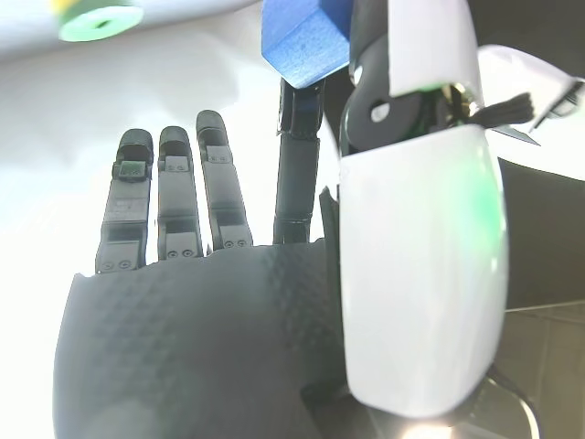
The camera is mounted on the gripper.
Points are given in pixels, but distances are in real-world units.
### How distant is pixel <28, 130> from pixel <209, 90>? Use a full sentence.
The direct distance between pixel <209, 90> and pixel <28, 130> works out to 199 millimeters.

### What is the distance between the camera and pixel <28, 130>? Use a full sentence.
The distance between the camera and pixel <28, 130> comes out to 283 millimeters.

### Guess how far pixel <91, 86> is from the lens. Use a full sentence.
The photo places pixel <91, 86> at a depth of 308 millimeters.

### How far off is pixel <114, 42> from whoever took this picture? Use a full sentence.
From the viewpoint of this photo, pixel <114, 42> is 327 millimeters away.

### Is distance camera to pixel <209, 90> smaller than 200 millimeters?
Nope

